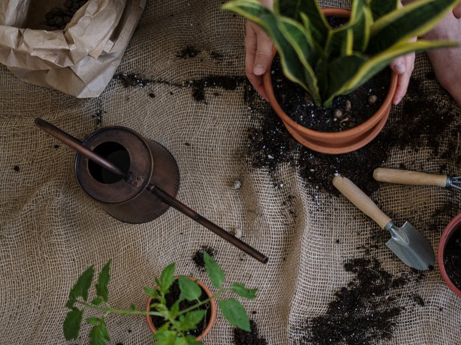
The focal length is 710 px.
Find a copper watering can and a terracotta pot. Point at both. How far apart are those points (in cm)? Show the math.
Copper watering can: at (132, 177), depth ≈ 98.4 cm
Terracotta pot: at (334, 137), depth ≈ 95.8 cm
Gap across the image ≈ 28.5 cm
Depth gap = 98.4 - 95.8 = 2.6 cm
Distance = sqrt(gap across the image^2 + depth gap^2) = sqrt(28.5^2 + 2.6^2) = 28.6 cm
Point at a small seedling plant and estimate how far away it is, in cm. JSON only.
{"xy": [157, 305], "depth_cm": 87.7}
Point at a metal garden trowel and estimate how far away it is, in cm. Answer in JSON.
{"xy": [399, 235], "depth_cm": 104.9}
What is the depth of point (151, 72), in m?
1.142
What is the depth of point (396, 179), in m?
1.055
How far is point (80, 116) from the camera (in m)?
1.140
